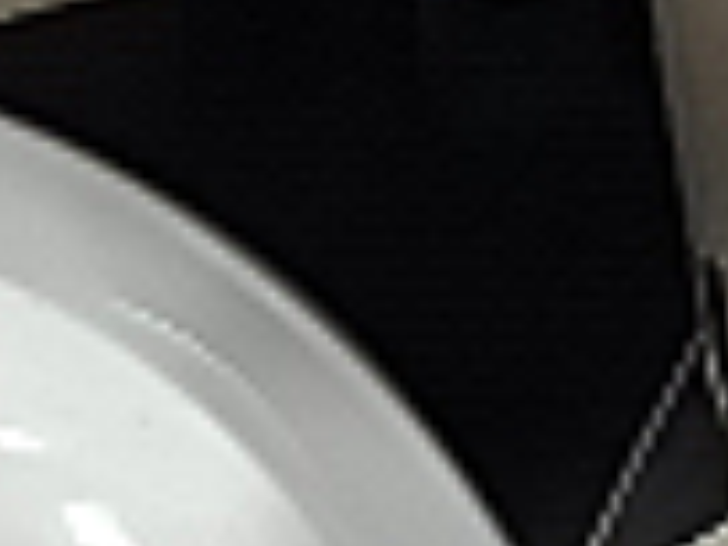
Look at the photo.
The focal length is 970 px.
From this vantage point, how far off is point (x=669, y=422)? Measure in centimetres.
38.7 cm
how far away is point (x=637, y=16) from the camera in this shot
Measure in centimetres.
43.0 cm
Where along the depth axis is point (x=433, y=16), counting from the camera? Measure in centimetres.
45.4 cm
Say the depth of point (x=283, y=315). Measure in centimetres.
13.0 cm
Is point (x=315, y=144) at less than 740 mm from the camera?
yes
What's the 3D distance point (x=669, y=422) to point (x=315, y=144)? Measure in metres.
0.197 m
